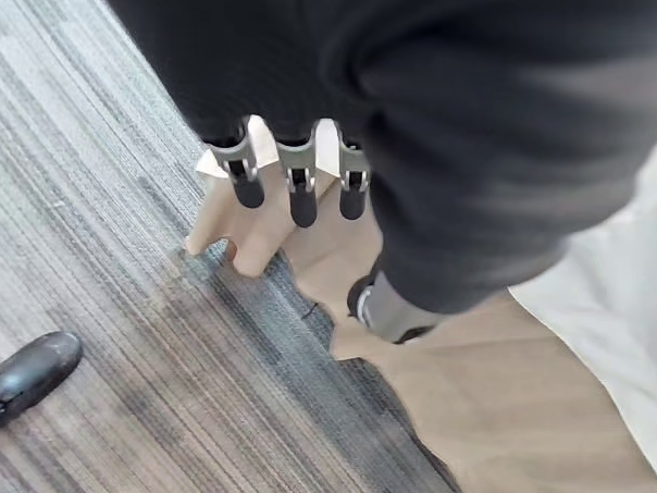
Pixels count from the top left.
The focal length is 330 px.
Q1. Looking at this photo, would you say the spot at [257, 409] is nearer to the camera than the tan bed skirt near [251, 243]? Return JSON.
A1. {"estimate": false}

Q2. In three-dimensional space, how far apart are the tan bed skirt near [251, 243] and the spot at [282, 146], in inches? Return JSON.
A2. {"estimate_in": 12.4}

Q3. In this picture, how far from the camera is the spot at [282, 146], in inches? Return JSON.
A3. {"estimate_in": 5.7}

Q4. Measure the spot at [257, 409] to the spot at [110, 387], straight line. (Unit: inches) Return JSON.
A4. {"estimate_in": 8.4}

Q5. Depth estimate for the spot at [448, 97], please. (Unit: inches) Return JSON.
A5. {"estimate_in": 1.7}

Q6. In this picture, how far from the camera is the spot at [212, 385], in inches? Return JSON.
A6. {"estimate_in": 20.3}

